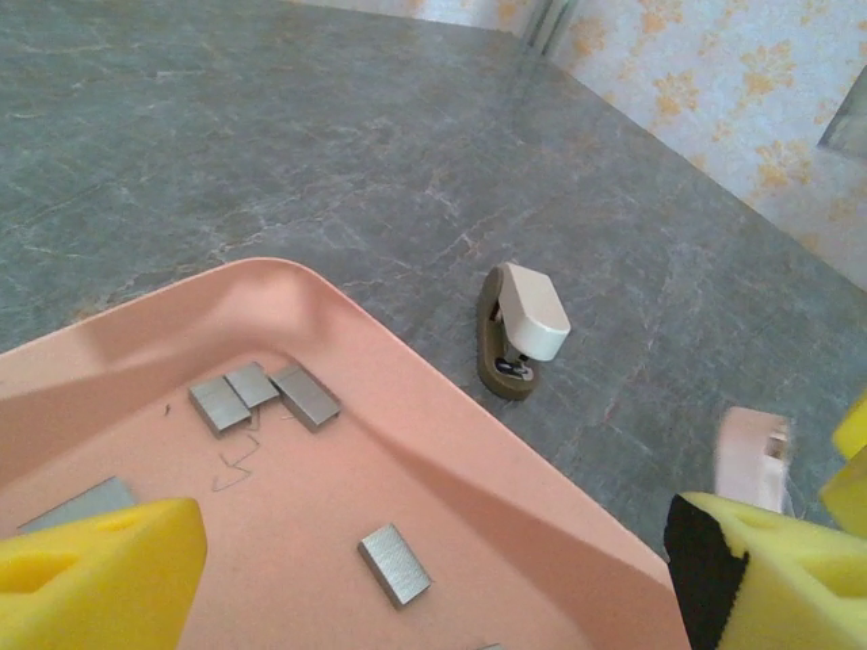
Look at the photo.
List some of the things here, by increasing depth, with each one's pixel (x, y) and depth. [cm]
1. silver staple block: [386, 553], 16.5 cm
2. pink plastic tray: [516, 555], 17.8 cm
3. silver staple block: [217, 402], 18.1 cm
4. silver staple block: [249, 381], 19.1 cm
5. silver staple block: [302, 394], 19.4 cm
6. white plastic object: [535, 321], 21.2 cm
7. white stapler: [522, 320], 21.7 cm

